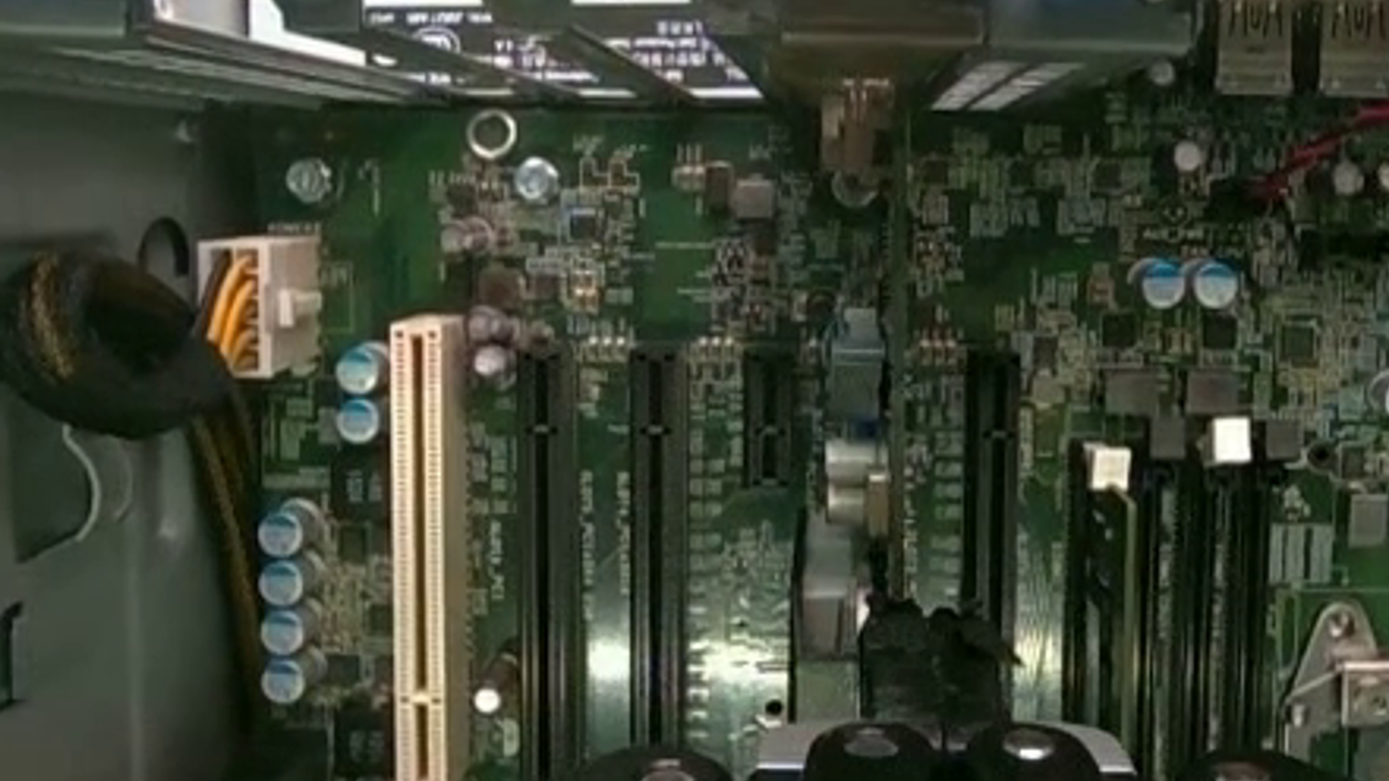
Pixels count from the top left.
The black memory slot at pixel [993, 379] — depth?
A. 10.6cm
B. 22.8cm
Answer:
B
